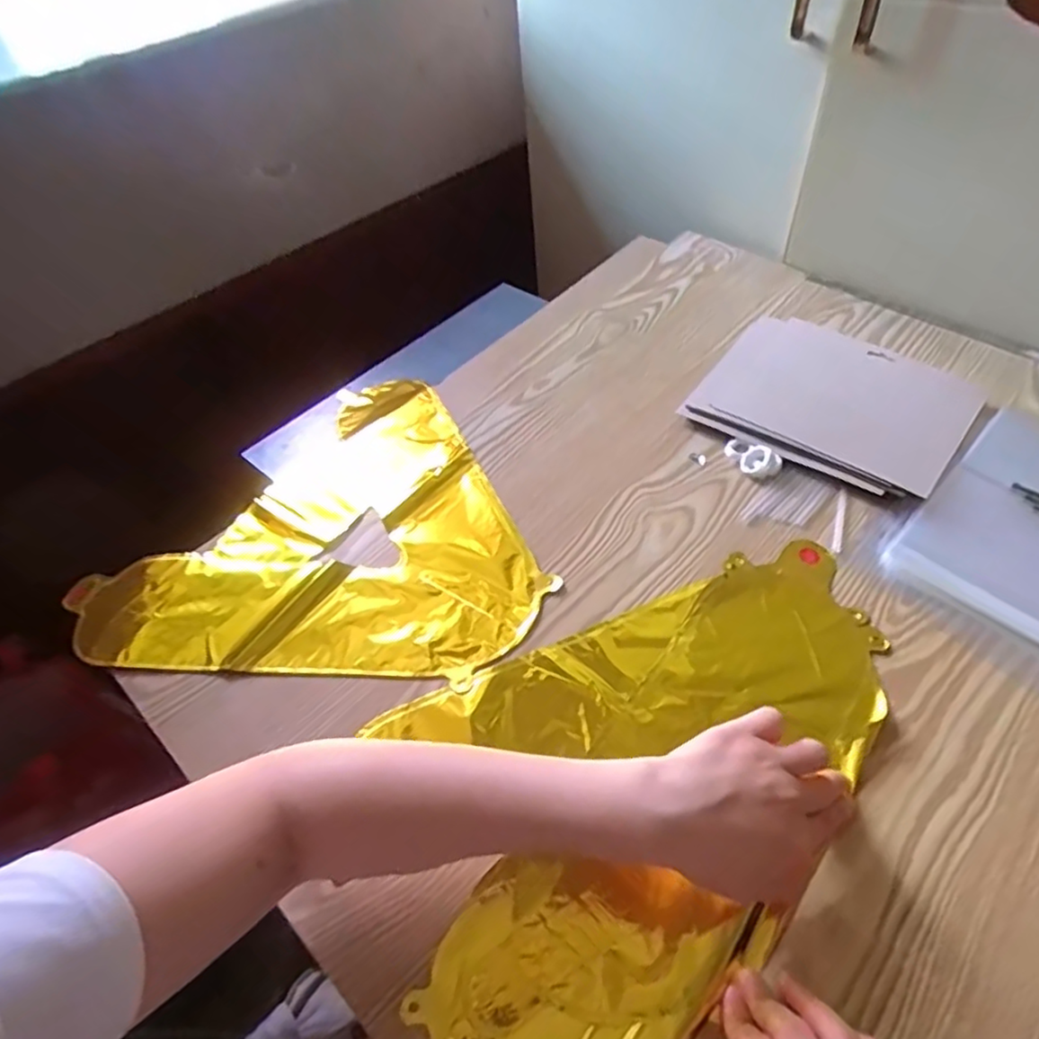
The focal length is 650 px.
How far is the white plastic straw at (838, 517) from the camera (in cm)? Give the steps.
Endpoints: (843, 488), (834, 555)
True size ≈ 5.5 cm
Apparent size = √((843 - 834)² + (555 - 488)²) = 68 px
Depth = focal length × true size / apparent size = 650 × 5.5 / 68 = 52.6 cm
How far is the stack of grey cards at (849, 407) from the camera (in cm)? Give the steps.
Endpoints: (719, 360), (956, 451)
True size ≈ 23.6 cm
Apparent size = √((956 - 719)² + (451 - 360)²) = 254 px
Depth = focal length × true size / apparent size = 650 × 23.6 / 254 = 60.4 cm
